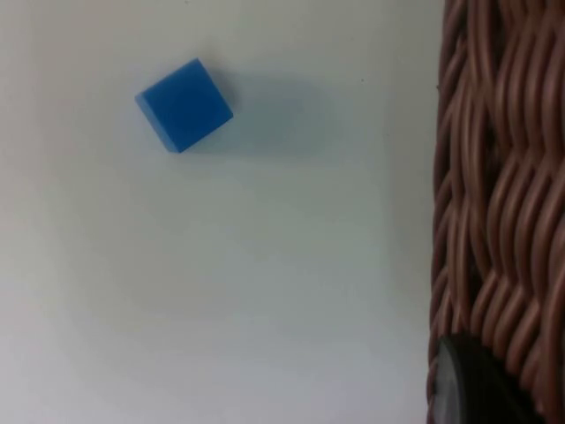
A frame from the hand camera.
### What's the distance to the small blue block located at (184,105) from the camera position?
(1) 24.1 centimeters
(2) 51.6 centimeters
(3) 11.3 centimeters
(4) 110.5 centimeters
(1)

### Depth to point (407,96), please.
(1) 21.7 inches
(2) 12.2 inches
(2)

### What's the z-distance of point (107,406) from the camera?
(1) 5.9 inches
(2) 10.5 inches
(2)

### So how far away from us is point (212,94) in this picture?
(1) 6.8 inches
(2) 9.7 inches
(2)

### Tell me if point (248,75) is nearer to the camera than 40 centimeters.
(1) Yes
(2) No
(1)

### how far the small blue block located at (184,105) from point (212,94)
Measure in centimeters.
1.4 centimeters

